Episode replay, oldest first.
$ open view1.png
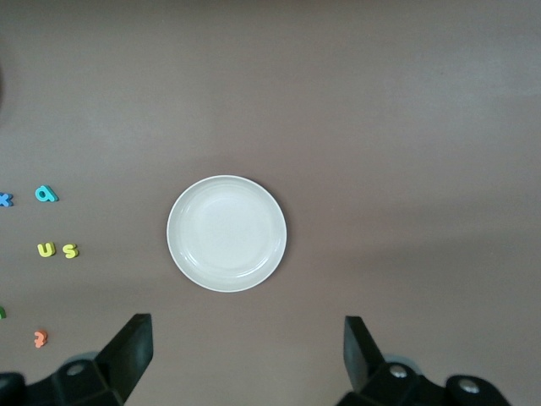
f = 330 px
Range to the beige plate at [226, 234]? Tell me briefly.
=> Maybe 562 millimetres.
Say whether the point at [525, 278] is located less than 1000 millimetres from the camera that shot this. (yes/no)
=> Yes
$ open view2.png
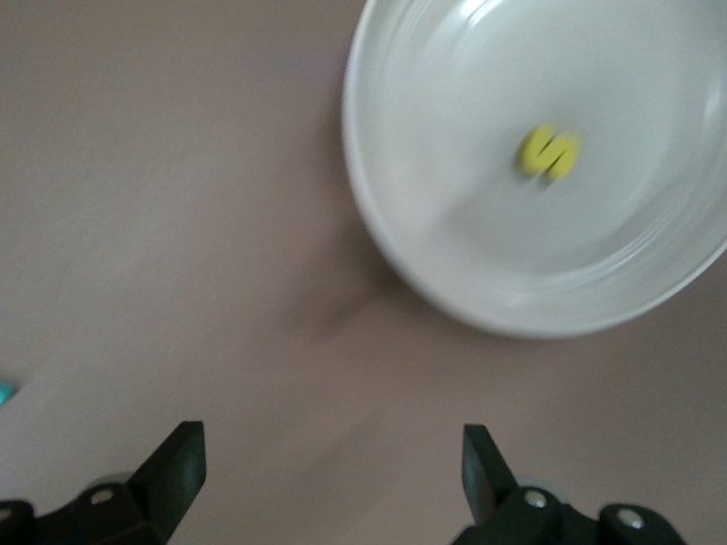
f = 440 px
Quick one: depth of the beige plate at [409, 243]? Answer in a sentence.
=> I'd estimate 204 millimetres.
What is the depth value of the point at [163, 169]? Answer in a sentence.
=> The point at [163, 169] sits about 204 millimetres away.
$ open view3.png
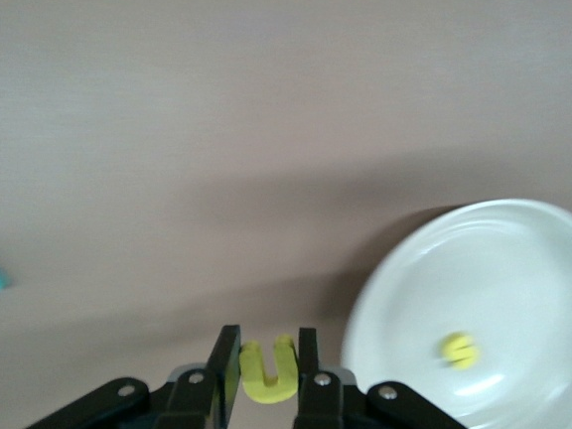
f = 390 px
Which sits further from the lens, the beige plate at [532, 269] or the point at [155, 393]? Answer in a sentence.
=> That's the beige plate at [532, 269].
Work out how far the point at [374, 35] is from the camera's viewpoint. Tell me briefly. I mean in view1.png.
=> 512 millimetres or so.
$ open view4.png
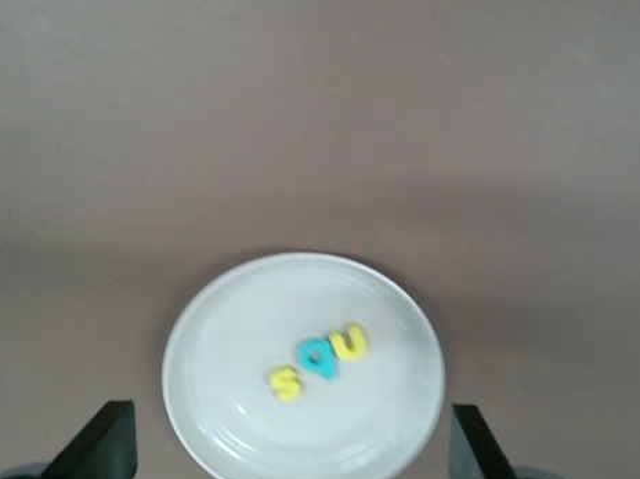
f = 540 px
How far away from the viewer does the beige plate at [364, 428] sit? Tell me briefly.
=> Somewhere near 416 millimetres.
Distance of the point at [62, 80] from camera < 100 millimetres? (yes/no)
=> No
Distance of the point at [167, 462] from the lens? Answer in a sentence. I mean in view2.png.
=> The point at [167, 462] sits about 122 millimetres away.
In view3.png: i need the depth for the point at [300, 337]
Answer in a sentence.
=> It's roughly 147 millimetres from the lens.
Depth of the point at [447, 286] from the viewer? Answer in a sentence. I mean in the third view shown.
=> Its depth is about 259 millimetres.
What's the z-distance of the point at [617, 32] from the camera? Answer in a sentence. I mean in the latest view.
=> It's about 343 millimetres away.
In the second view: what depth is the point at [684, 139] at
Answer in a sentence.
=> It's roughly 212 millimetres from the lens.
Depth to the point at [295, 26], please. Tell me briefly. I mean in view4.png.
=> About 343 millimetres from the camera.
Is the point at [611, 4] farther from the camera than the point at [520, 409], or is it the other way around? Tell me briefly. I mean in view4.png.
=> Looks like the point at [520, 409].
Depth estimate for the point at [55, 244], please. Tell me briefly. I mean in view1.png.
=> 576 millimetres, roughly.
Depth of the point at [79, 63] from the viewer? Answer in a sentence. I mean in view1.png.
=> I'd say 528 millimetres.
